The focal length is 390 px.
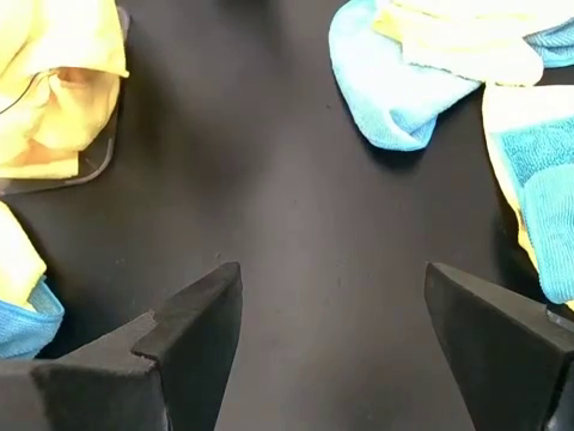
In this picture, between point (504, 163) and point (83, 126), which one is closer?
point (504, 163)

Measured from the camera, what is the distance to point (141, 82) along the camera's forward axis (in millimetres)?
393

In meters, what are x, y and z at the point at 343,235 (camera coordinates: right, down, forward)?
(0.043, 0.015, 0.294)

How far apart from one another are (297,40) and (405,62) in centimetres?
11.4

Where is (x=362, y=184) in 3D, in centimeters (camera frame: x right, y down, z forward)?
(6.1, -2.4, 30.7)

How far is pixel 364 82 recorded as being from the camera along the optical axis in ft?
1.028

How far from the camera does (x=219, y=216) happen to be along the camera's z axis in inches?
12.57

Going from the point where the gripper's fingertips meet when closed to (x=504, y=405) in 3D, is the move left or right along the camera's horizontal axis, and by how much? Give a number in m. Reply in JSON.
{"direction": "right", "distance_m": 0.027}

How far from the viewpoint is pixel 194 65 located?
15.35 inches

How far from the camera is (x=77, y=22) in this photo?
31.0cm

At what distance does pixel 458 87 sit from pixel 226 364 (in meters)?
0.298

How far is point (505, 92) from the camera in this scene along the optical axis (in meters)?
0.302

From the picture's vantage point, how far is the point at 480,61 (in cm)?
30.2

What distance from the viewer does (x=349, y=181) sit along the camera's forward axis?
311 millimetres

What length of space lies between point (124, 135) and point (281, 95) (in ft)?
0.500

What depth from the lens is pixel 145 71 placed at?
1.305 ft

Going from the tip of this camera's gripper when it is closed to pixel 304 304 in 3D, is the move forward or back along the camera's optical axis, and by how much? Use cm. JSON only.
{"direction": "forward", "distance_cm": 17.0}

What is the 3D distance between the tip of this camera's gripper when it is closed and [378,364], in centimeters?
17.3

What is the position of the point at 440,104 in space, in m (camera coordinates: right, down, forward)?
(0.122, -0.087, 0.301)

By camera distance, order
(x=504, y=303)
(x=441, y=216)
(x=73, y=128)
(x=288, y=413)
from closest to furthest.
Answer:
(x=504, y=303) → (x=288, y=413) → (x=441, y=216) → (x=73, y=128)

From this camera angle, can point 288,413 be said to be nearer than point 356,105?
Yes

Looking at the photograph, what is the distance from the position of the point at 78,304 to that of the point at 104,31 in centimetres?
22.2

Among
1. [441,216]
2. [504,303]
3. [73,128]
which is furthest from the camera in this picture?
[73,128]

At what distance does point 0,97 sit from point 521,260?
1.252 ft

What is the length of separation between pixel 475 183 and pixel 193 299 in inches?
10.60

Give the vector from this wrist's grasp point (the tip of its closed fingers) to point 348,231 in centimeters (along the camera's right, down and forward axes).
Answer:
(3.3, -0.8, 18.6)

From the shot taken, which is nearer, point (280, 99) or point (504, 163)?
point (504, 163)
